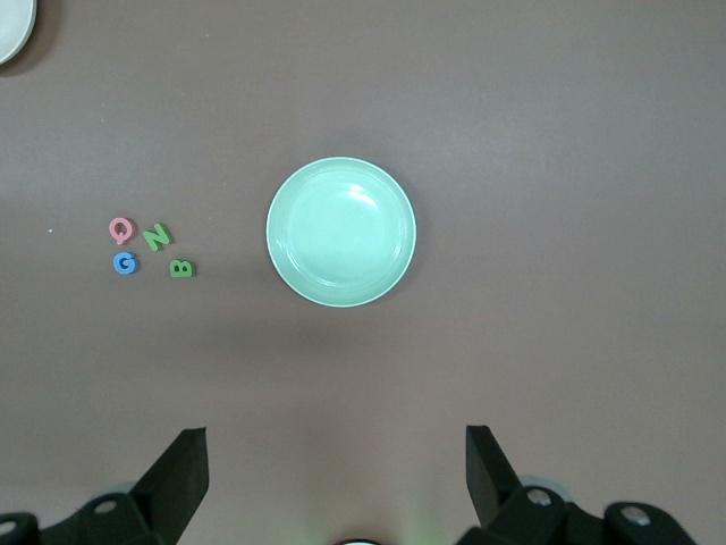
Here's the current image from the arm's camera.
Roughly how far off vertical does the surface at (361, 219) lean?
89°
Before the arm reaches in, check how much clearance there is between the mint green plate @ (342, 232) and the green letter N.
6 inches
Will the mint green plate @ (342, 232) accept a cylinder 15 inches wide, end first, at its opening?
No
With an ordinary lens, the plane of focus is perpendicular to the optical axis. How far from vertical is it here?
80°
